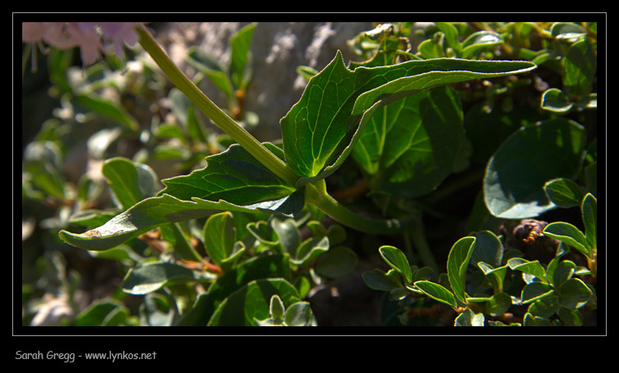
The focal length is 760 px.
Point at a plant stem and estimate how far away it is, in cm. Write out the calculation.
Position in the image: (261, 151)
Edge pixels: (138, 33), (399, 232)
Size in the image = sqrt((399 - 138)^2 + (232 - 33)^2) = 328 px
Physical size ≈ 9.3 cm
Depth = focal length * physical size / size in the image = 760 * 9.3 / 328 = 21.5 cm
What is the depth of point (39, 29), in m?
0.236
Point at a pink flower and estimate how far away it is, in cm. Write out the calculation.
Position in the image: (82, 36)
Edge pixels: (21, 34), (137, 38)
Size in the image = sqrt((137 - 21)^2 + (38 - 34)^2) = 116 px
Physical size ≈ 3.6 cm
Depth = focal length * physical size / size in the image = 760 * 3.6 / 116 = 23.6 cm
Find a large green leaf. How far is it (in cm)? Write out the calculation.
Position in the image: (359, 102)
Edge pixels: (282, 137), (531, 63)
Size in the image = sqrt((531 - 282)^2 + (137 - 63)^2) = 260 px
Physical size ≈ 7.4 cm
Depth = focal length * physical size / size in the image = 760 * 7.4 / 260 = 21.6 cm
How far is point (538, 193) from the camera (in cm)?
24.4
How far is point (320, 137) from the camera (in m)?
0.222
